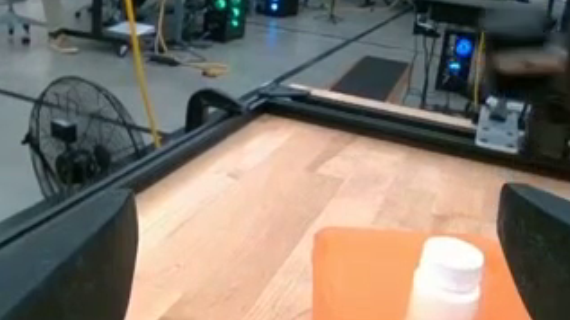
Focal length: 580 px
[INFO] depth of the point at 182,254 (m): 0.46
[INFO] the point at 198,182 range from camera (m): 0.58
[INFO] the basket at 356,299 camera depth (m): 0.41
